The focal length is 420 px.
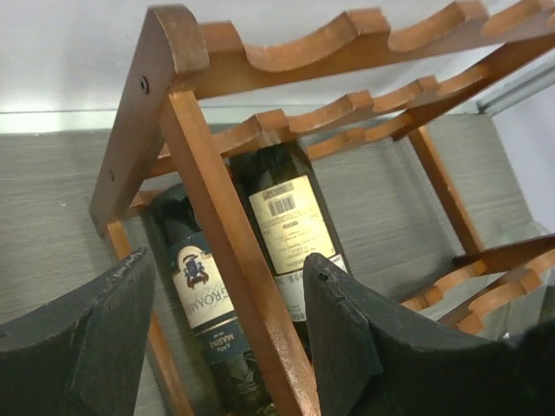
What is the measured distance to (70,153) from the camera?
0.38 meters

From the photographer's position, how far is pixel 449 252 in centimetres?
58.3

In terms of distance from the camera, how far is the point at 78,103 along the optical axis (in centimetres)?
39.4

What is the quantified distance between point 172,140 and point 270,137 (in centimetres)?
15.5

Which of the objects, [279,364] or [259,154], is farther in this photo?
[259,154]

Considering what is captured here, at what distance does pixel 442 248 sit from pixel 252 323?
0.47m

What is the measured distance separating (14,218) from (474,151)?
2.094 feet

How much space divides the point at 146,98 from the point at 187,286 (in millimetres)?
187

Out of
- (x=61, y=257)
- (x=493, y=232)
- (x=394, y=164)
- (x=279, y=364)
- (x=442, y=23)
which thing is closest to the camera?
(x=279, y=364)

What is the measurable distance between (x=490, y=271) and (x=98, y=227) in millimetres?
460

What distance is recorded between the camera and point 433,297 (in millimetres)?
494

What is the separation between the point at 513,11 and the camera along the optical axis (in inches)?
12.68

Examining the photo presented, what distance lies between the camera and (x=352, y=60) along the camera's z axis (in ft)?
0.79

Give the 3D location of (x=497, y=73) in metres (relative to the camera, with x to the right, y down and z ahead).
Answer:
(0.231, -0.143, 0.467)

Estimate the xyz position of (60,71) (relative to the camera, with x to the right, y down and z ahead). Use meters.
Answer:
(-0.188, -0.119, 0.344)

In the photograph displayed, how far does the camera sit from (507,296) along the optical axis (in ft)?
1.30

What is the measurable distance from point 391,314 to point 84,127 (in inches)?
15.30

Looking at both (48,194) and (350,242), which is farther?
(350,242)

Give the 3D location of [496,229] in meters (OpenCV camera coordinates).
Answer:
(0.319, 0.032, 0.647)

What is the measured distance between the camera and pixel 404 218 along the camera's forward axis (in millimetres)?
561

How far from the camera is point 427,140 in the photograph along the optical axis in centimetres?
56.7

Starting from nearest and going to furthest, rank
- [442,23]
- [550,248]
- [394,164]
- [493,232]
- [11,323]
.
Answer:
1. [11,323]
2. [442,23]
3. [550,248]
4. [394,164]
5. [493,232]

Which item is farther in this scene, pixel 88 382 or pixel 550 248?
pixel 550 248
